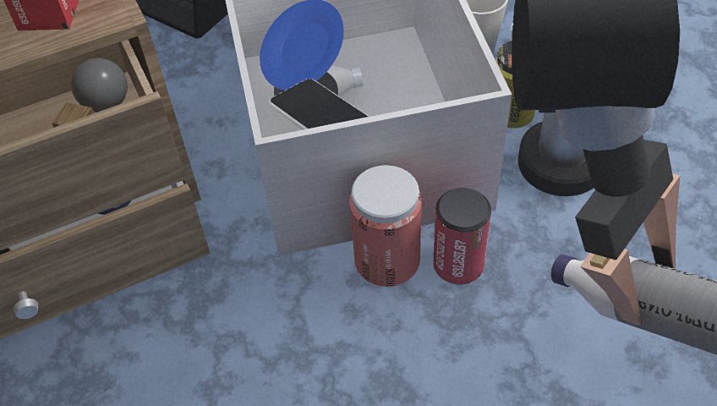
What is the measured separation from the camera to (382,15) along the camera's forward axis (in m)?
1.353

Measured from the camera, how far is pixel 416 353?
3.356ft

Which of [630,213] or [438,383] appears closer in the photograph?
[630,213]

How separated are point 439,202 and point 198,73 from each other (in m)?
0.527

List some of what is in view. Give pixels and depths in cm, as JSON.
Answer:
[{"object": "jar", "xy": [385, 225], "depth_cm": 97.9}, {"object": "phone", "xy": [314, 106], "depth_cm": 113.9}]

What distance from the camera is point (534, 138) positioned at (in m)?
1.182

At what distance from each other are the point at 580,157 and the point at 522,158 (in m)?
0.079

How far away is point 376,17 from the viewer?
53.27 inches

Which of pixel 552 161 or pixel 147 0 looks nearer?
pixel 552 161

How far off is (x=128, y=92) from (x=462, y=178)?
44.2 centimetres

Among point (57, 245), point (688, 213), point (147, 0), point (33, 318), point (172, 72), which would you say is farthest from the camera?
point (147, 0)

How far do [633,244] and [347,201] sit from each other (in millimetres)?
380

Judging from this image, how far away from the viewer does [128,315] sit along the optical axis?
1.075m

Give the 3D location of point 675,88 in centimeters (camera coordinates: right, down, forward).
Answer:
(47.8, -17.3, 127.8)

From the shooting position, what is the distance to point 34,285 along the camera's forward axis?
3.284 feet

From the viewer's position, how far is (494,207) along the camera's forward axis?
114.5 cm

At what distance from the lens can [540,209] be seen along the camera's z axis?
1.149 metres

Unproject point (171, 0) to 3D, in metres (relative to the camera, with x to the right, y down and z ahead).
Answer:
(-0.318, -0.344, 1.440)
